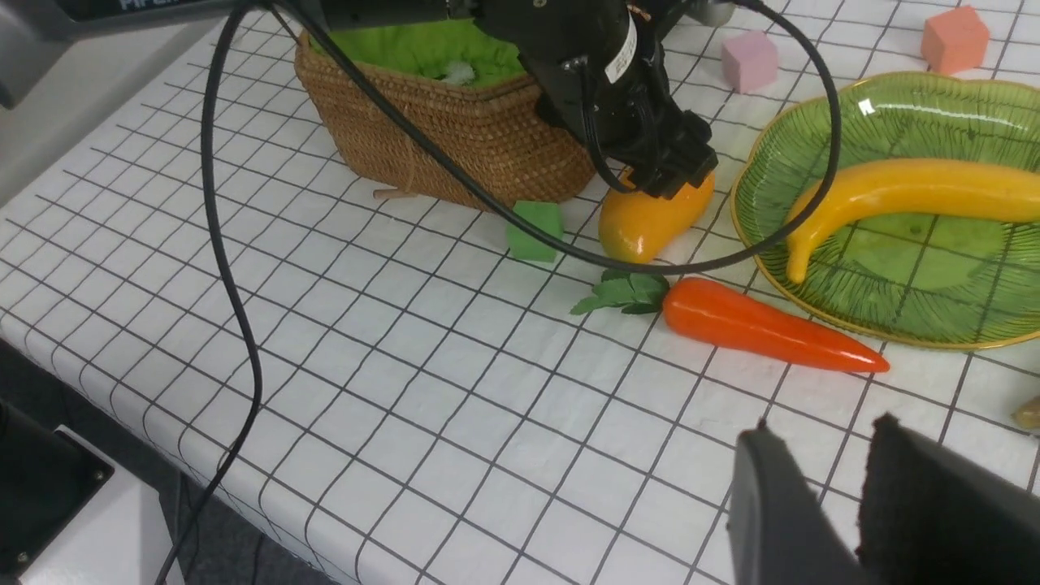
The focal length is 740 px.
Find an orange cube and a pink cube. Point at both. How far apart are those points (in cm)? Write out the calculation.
Orange cube: at (955, 37), depth ≈ 59.1 cm
Pink cube: at (749, 61), depth ≈ 64.4 cm
Gap across the image ≈ 14.9 cm
Depth gap = 64.4 - 59.1 = 5.3 cm
Total distance = √(gap across the image² + depth gap²) = √(14.9² + 5.3²) = 15.8 cm
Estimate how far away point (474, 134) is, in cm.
56.0
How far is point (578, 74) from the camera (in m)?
0.36
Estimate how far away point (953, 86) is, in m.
0.56
